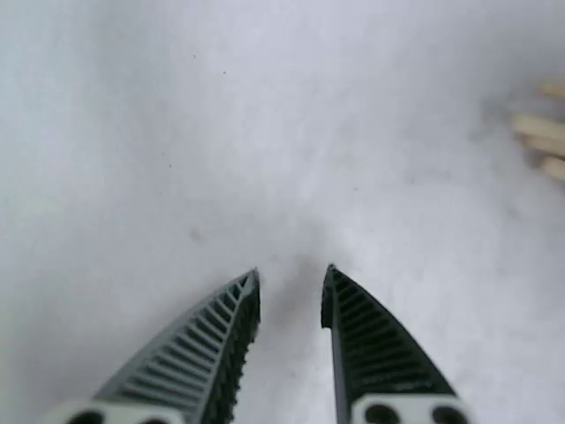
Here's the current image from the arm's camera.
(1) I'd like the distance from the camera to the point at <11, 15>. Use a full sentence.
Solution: From the lens, the point at <11, 15> is about 18.2 centimeters away.
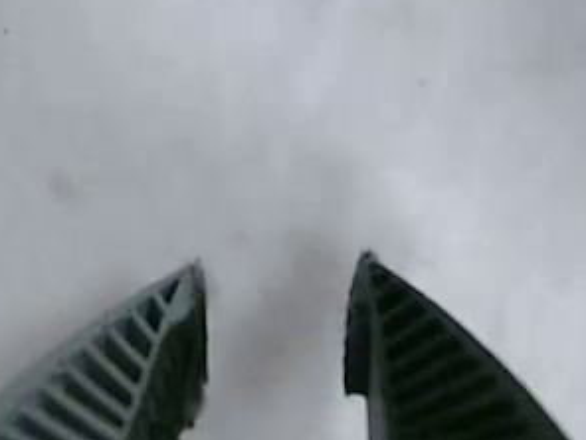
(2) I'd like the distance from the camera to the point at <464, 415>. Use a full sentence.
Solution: From the lens, the point at <464, 415> is about 10.1 centimeters away.
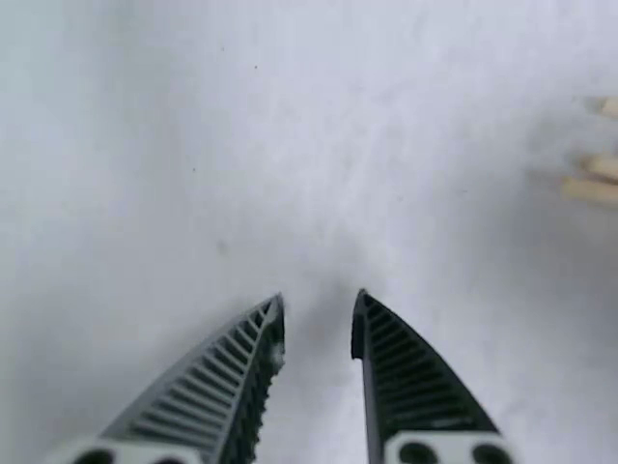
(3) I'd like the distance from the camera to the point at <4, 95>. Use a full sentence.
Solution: From the lens, the point at <4, 95> is about 18.5 centimeters away.
